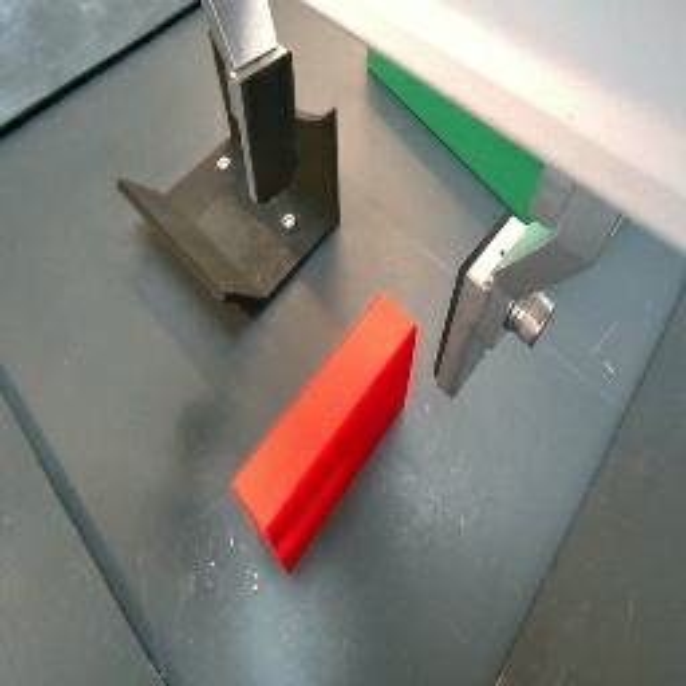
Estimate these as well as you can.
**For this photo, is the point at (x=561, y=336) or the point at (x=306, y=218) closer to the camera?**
The point at (x=561, y=336).

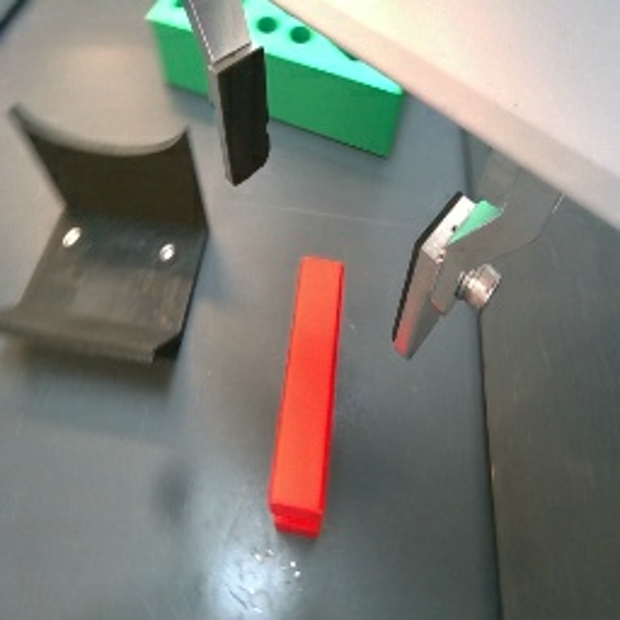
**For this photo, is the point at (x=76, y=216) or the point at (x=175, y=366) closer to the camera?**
The point at (x=175, y=366).

